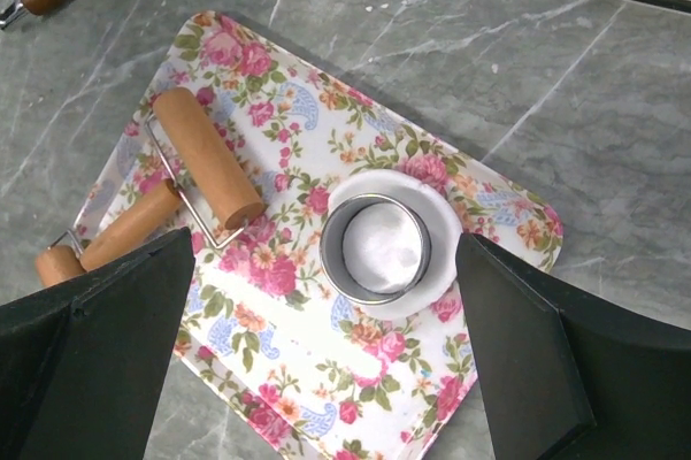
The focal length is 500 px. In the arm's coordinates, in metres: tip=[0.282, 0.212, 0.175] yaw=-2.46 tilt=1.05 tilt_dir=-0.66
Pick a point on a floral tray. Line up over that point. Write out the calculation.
Floral tray: at (316, 368)
Going straight down, the gripper lands at: (430, 248)
Offset right in the picture: about -0.078 m
Offset up in the picture: about -0.075 m
Picture right, in the arm's axes = (cos(yaw), sin(yaw)) = (cos(-2.46), sin(-2.46)) = (-0.777, -0.630)
Picture up, in the arm's axes = (-sin(yaw), cos(yaw)) = (0.630, -0.777)
Move = offset right * picture right + offset up * picture up = -0.078 * (-0.777, -0.630) + (-0.075) * (0.630, -0.777) = (0.013, 0.107) m
New position = tip + move = (0.282, 0.212) + (0.013, 0.107) = (0.295, 0.319) m
Length of the move = sqrt(0.013^2 + 0.107^2) = 0.108 m
Lined up already (within 0.02 m)? 0.108 >= 0.02, so no
